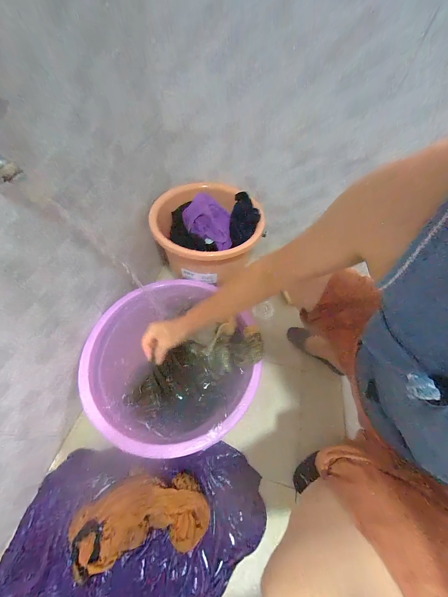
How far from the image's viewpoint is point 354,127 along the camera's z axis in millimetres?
522

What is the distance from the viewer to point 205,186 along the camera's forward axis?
2.265 ft

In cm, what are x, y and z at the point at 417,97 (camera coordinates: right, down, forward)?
(41.6, -43.1, 46.3)

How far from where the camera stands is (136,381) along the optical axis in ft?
1.63

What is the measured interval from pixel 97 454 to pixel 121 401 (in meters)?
0.19

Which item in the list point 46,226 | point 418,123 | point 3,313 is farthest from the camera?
point 418,123

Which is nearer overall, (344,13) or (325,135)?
(344,13)

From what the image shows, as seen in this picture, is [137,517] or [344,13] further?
[137,517]

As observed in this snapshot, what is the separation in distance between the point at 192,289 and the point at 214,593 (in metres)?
0.65

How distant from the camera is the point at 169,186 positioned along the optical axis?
2.159ft

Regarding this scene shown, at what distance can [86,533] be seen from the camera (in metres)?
0.43

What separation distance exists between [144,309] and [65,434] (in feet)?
1.16

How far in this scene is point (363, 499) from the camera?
28.7 centimetres

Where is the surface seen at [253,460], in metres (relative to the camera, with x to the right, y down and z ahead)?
(0.075, 0.413, 0.549)

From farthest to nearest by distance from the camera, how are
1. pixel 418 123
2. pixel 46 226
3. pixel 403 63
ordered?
pixel 418 123 > pixel 403 63 > pixel 46 226

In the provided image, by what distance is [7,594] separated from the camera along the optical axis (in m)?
0.41

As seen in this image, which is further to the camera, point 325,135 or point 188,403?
point 325,135

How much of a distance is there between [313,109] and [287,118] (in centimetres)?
7.2

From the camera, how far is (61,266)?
0.43 meters

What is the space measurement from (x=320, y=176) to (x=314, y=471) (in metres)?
0.77

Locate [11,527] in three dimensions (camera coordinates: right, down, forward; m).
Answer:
(-0.439, 0.472, 0.444)

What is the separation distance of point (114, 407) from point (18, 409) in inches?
6.42

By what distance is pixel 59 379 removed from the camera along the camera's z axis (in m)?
0.47
